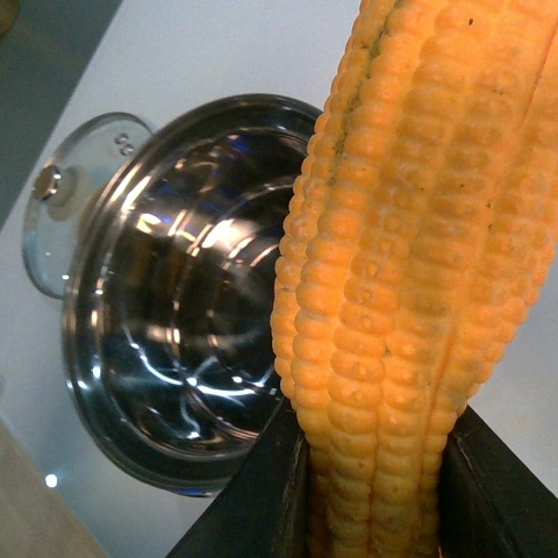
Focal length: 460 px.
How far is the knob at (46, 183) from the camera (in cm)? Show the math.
True size ≈ 4.3 cm
Edge pixels: (41, 201), (52, 165)
Size in pixels = sqrt((52 - 41)^2 + (201 - 165)^2) = 38 px
Distance from the camera = focal length * true size / size in pixels = 460 * 4.3 / 38 = 52.1 cm
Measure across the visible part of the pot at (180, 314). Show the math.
True size ≈ 24.4 cm
Edge pixels: (153, 485), (205, 105)
Size in pixels = sqrt((205 - 153)^2 + (485 - 105)^2) = 384 px
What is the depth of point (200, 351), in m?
0.382
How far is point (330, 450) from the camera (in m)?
0.075
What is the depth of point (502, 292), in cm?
7.1
